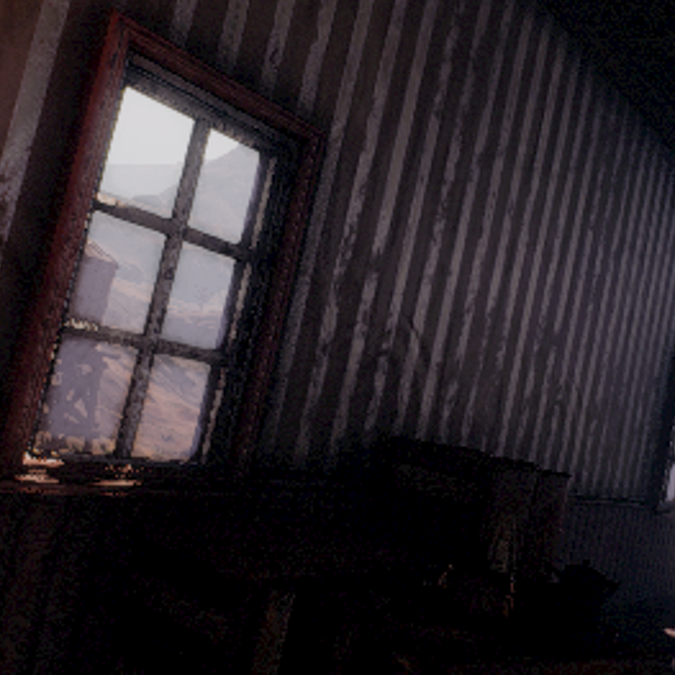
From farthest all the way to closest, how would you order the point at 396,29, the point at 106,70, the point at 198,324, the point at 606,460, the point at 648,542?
the point at 198,324, the point at 648,542, the point at 606,460, the point at 396,29, the point at 106,70

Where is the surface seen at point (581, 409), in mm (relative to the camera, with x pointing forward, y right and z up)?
(5841, 1774, -513)

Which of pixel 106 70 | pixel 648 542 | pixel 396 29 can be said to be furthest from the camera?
pixel 648 542

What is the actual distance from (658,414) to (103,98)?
5.84 metres

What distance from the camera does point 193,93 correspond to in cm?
297

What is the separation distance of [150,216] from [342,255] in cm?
102

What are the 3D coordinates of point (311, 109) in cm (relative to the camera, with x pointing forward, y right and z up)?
(347, -10, 97)

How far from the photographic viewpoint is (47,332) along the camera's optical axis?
2624mm

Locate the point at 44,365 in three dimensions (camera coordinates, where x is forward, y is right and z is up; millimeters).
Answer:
(2642, -904, -83)

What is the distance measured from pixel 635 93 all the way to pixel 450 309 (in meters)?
2.54

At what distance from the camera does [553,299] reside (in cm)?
531

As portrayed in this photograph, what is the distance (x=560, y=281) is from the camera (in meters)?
5.36

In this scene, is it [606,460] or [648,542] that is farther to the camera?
[648,542]

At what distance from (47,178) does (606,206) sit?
4250 mm

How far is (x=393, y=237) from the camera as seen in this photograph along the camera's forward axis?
3985 millimetres

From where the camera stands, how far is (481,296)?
464 cm

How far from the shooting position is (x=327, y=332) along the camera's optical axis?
3.71 meters

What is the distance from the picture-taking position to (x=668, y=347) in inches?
278

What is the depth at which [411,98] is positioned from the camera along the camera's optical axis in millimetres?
3956

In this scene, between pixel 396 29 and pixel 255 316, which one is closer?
pixel 255 316

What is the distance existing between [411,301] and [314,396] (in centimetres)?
80

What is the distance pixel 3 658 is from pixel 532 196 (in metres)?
3.69

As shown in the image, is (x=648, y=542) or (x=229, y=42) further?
(x=648, y=542)
